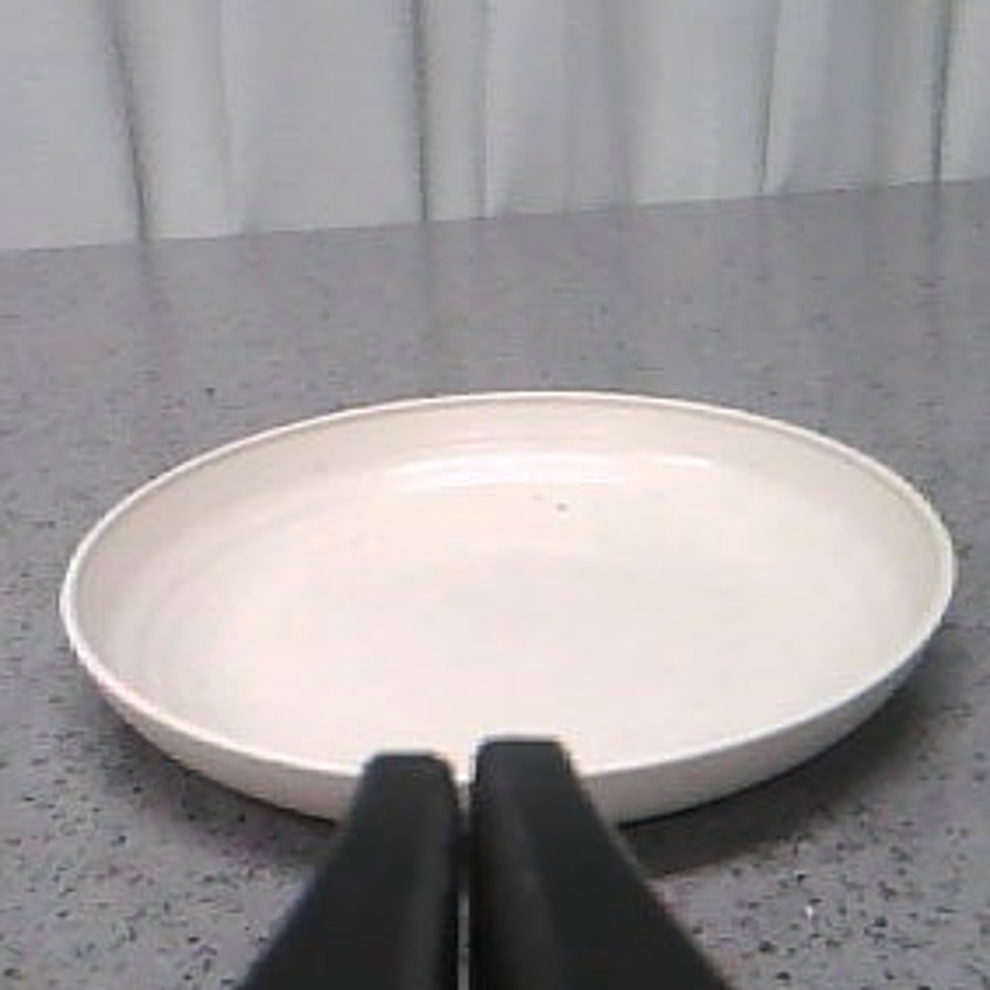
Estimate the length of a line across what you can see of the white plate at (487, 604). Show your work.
Physical span ~ 18.5 cm
Edge pixels: (61, 600), (946, 610)
Apparent span = sqrt((946 - 61)**2 + (610 - 600)**2) = 885 px
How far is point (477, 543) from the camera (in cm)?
43.9
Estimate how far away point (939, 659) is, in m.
0.39
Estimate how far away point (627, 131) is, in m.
0.81
